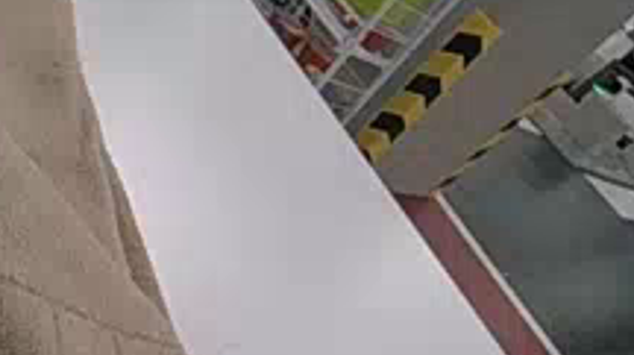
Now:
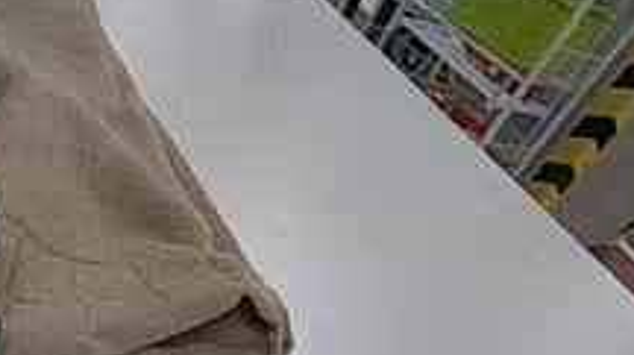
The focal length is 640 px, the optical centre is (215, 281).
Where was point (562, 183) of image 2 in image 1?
[392, 132]
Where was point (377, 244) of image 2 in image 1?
[171, 83]
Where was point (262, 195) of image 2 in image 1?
[82, 26]
